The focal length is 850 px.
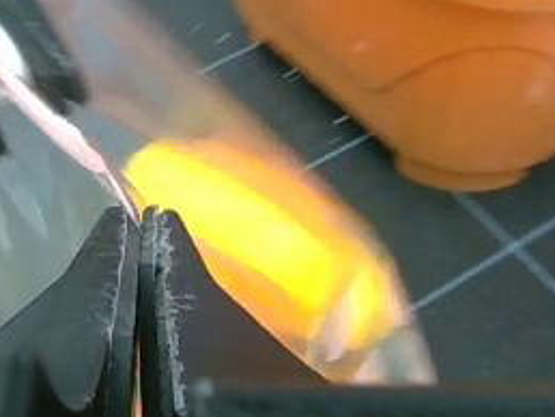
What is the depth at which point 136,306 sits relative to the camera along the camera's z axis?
105 mm

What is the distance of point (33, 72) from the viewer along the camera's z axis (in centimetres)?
14.5

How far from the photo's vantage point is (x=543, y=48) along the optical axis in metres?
0.38

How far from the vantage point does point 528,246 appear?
0.47 metres

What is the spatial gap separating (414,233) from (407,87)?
0.09 metres

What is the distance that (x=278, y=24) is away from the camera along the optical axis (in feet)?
1.63

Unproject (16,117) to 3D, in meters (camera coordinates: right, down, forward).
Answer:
(-0.048, -0.017, 0.149)

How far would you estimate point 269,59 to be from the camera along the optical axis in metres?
0.55

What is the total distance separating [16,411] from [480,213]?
0.46 m

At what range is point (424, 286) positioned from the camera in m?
0.45

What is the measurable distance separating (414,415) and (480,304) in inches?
16.75

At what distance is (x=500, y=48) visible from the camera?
376 mm

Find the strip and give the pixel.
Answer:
(44, 114)

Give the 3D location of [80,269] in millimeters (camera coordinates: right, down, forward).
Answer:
(-26, 8, 109)
